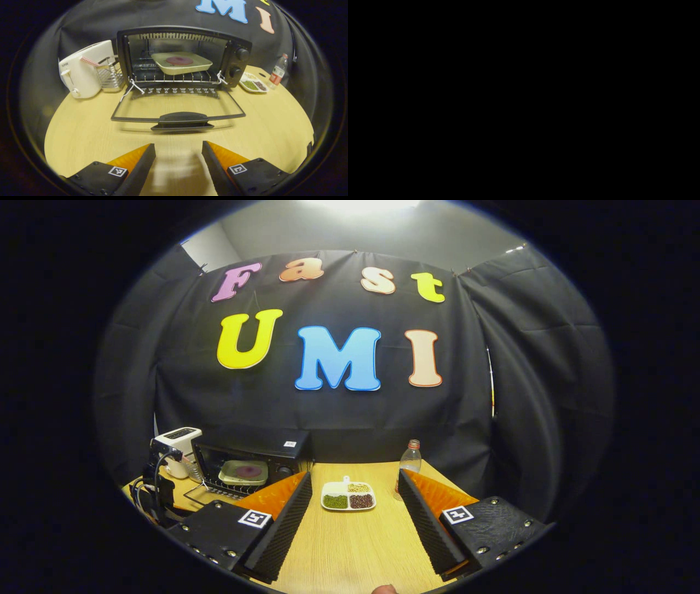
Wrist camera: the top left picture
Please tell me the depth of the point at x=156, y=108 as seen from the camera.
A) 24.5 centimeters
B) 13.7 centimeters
A)

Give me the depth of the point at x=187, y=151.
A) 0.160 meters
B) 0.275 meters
A)

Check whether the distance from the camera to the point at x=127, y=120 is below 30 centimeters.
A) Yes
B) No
A)

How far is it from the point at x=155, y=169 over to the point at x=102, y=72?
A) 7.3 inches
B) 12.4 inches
B)

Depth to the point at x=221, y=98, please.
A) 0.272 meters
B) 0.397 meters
A)

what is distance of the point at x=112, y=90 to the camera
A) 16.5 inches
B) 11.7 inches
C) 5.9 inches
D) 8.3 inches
B)

